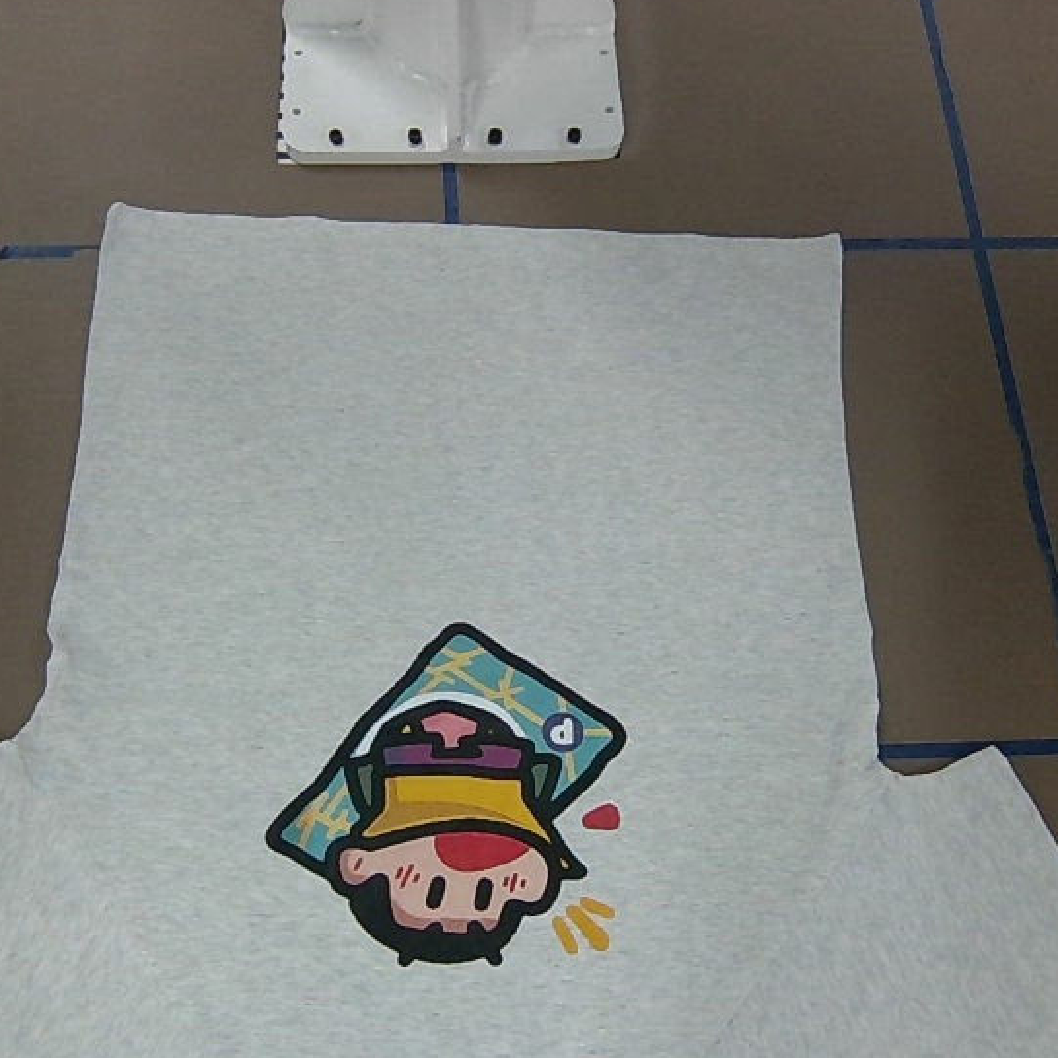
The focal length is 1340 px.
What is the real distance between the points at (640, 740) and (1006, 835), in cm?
23.1
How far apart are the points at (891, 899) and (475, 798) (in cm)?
25.9
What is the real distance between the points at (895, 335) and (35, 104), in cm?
67.9
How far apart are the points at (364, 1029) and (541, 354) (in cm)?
47.4
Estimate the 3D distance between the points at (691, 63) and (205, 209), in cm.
40.5
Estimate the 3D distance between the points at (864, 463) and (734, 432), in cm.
9.3
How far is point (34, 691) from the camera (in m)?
0.842
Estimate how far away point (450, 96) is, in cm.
101.8
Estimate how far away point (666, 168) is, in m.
1.043
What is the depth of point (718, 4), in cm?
112.2
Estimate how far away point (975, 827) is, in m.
0.825
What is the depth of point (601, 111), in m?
1.046
